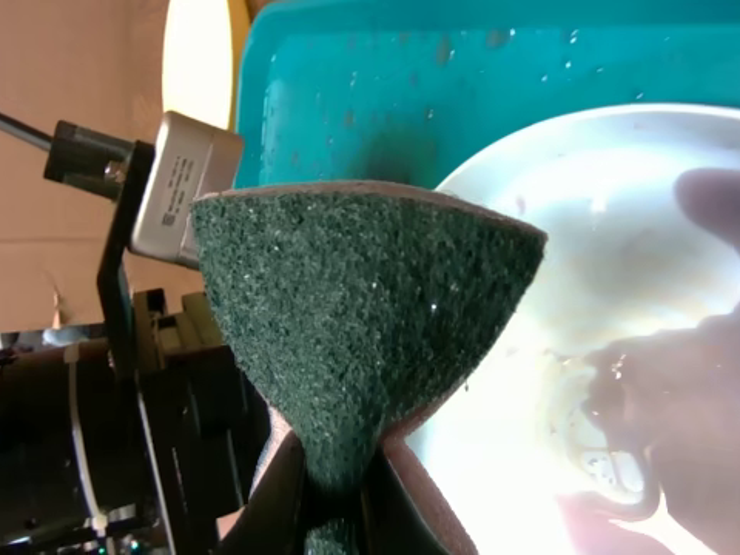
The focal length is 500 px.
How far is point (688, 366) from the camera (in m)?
0.12
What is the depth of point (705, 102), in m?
0.12
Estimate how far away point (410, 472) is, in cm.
7.7
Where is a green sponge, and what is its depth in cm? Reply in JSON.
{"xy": [366, 309], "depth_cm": 7.6}
